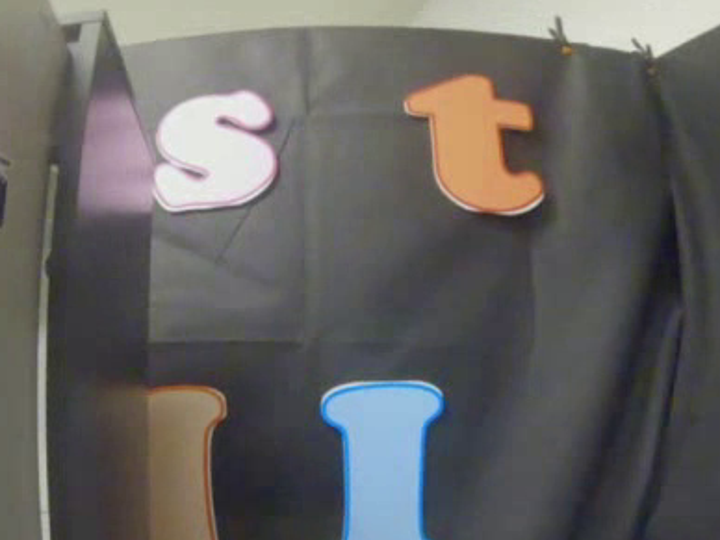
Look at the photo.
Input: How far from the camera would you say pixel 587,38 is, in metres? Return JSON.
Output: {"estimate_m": 0.931}
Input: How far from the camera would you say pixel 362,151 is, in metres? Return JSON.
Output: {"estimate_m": 0.832}
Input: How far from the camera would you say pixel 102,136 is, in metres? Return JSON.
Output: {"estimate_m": 0.395}
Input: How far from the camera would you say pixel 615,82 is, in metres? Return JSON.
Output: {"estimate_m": 0.879}
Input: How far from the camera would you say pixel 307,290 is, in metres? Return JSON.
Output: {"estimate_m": 0.776}
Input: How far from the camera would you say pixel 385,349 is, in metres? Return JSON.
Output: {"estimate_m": 0.758}
